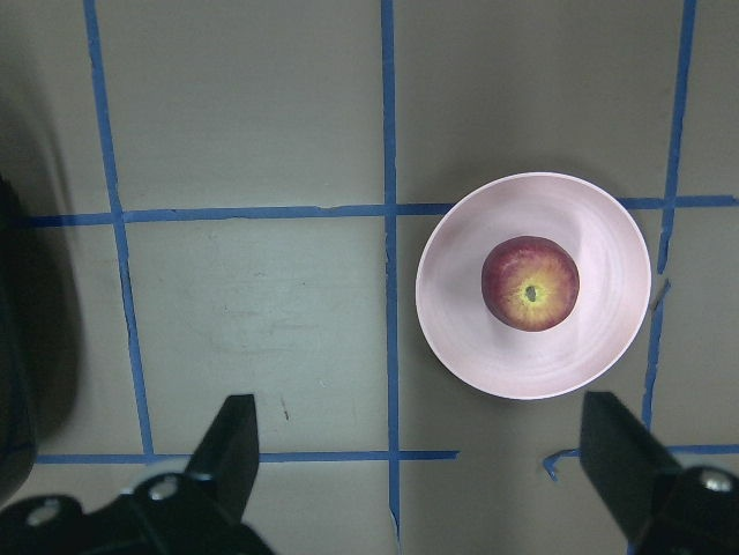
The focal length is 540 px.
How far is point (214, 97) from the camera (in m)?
0.449
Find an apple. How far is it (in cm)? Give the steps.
Pixel: (529, 274)
Endpoints: (482, 283), (579, 283)
Apparent span = 579 − 482 = 97 px
Actual span ≈ 7.3 cm
Distance = focal length × actual span ÷ apparent span = 540 × 7.3 ÷ 97 = 40.6 cm
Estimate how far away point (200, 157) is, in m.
0.461
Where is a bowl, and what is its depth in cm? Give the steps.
Pixel: (504, 361)
Endpoints: (416, 285), (650, 285)
Apparent span = 650 − 416 = 234 px
Actual span ≈ 19.8 cm
Distance = focal length × actual span ÷ apparent span = 540 × 19.8 ÷ 234 = 45.7 cm
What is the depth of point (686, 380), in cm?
50.1
